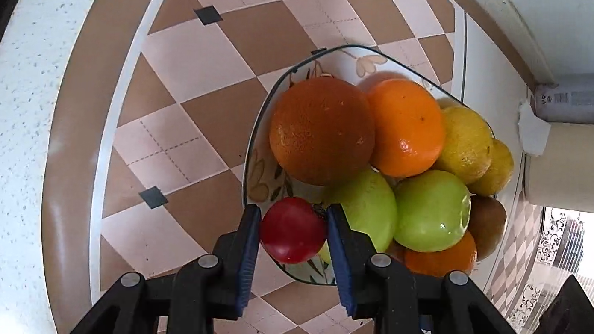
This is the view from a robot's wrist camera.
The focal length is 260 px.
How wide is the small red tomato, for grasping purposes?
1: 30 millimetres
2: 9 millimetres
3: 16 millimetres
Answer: 1: 30 millimetres
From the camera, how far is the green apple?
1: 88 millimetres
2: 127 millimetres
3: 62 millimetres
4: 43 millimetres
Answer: 2: 127 millimetres
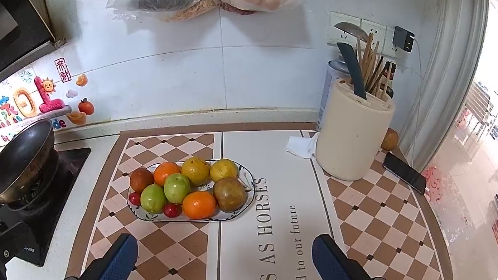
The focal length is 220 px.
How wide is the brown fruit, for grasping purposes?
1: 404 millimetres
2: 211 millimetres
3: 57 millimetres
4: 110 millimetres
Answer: 3: 57 millimetres
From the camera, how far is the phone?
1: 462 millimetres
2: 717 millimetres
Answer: 1: 462 millimetres
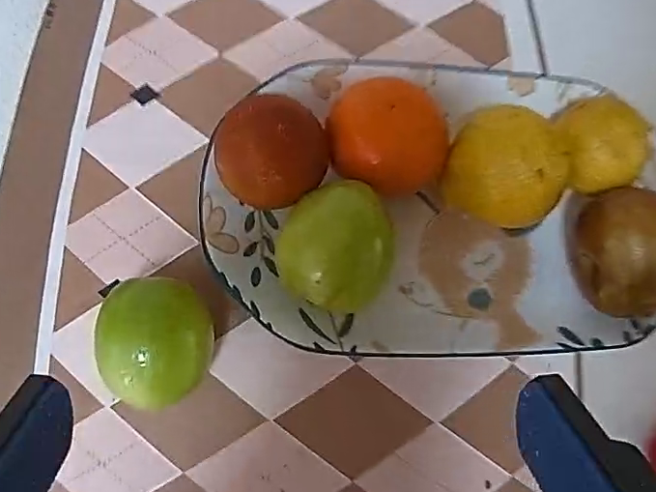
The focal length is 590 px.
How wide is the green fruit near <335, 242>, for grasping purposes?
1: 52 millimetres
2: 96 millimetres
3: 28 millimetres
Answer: 1: 52 millimetres
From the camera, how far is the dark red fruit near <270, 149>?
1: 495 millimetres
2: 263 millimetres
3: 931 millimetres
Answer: 2: 263 millimetres
